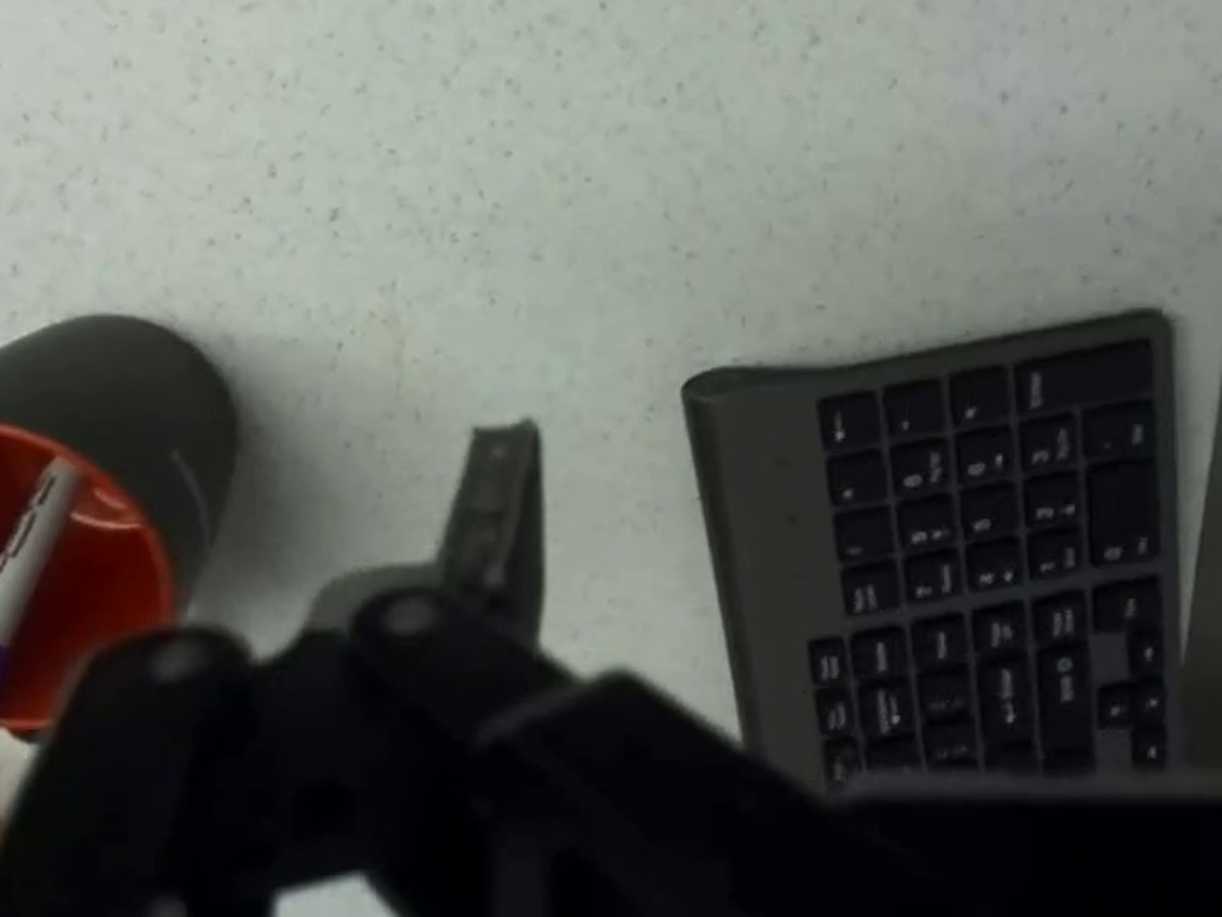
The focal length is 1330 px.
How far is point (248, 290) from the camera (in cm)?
38.5
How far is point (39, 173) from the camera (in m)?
0.374
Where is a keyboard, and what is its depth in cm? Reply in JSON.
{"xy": [935, 486], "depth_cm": 38.2}
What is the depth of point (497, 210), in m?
0.373
